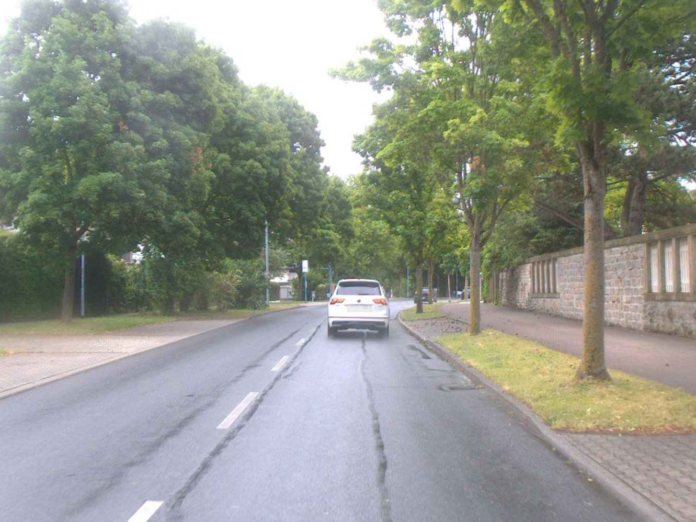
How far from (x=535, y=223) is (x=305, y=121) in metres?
19.4

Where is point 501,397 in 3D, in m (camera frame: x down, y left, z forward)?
(1.79, -2.10, 11.51)

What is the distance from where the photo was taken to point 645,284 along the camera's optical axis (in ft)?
70.9

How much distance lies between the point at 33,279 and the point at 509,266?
19.9 metres

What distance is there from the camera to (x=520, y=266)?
38.4 m

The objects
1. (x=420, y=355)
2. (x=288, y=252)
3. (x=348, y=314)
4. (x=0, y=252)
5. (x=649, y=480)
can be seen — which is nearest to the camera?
(x=649, y=480)

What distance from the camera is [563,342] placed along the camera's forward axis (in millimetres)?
18988

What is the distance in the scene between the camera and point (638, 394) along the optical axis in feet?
32.3

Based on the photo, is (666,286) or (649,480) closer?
(649,480)

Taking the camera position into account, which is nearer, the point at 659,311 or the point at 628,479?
the point at 628,479

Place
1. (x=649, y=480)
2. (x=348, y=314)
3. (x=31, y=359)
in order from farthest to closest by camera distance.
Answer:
(x=348, y=314)
(x=31, y=359)
(x=649, y=480)

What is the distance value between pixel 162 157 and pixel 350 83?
6.63 metres

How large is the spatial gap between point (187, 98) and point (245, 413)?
18242mm

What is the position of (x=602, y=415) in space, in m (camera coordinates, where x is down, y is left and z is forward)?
(1.58, -2.73, 8.97)

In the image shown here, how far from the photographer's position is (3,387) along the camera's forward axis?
12.0 meters

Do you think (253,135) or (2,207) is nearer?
(2,207)

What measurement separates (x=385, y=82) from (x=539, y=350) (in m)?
7.39

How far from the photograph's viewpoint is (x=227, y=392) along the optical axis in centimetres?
1209

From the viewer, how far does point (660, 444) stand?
7751 millimetres

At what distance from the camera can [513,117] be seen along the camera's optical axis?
18.1 meters

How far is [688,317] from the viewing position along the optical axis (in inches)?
740

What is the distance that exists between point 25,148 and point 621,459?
24983mm

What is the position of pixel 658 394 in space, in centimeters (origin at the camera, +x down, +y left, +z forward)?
(149, -363, 977)
